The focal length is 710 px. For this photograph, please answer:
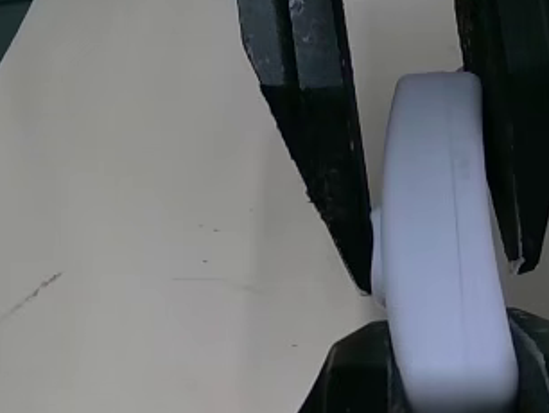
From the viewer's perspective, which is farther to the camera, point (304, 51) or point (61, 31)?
point (61, 31)

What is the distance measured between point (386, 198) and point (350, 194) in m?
0.011

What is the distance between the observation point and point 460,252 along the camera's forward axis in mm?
83

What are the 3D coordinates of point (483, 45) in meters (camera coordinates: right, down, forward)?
(0.032, -0.025, 0.108)

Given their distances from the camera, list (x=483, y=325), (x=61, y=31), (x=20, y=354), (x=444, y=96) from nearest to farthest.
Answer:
(x=483, y=325), (x=444, y=96), (x=20, y=354), (x=61, y=31)

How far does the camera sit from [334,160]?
0.332 feet

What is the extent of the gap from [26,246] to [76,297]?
0.079 feet

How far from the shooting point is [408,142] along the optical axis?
0.314 ft

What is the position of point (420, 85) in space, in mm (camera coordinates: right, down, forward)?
(21, -18, 104)

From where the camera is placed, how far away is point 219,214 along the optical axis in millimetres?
202

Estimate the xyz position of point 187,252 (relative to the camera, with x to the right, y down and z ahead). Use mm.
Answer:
(-23, 13, 196)

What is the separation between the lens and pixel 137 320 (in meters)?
0.185

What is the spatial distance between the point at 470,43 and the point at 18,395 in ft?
0.436

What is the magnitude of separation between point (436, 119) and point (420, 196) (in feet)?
0.046

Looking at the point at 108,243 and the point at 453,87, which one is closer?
the point at 453,87

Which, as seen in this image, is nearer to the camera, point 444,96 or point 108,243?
point 444,96

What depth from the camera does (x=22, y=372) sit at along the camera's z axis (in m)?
0.180

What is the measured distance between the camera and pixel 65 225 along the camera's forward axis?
20.7cm

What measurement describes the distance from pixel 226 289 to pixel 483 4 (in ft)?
0.344

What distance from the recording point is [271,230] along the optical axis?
196 mm

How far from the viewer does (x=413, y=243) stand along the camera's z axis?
0.085 m

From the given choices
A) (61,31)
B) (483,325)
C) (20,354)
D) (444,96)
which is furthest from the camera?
(61,31)

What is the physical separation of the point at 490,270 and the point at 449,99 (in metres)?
0.029
